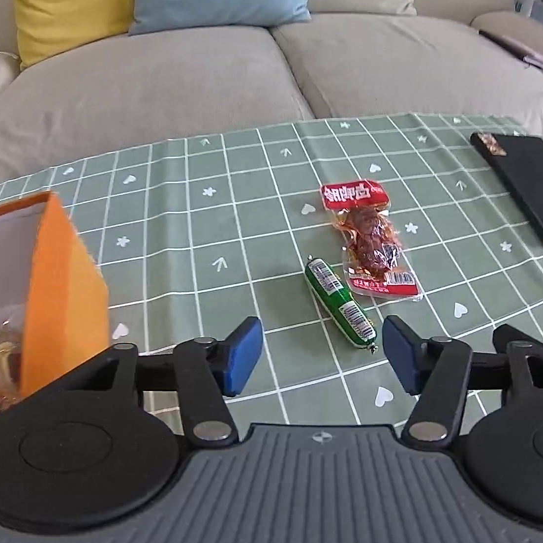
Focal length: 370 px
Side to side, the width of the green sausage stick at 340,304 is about 0.023 meters.
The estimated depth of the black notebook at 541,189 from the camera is 0.405 meters.
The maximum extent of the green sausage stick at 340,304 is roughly 0.084 meters.
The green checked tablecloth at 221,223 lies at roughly 0.343 meters from the camera.
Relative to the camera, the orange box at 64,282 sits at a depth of 0.191 meters.
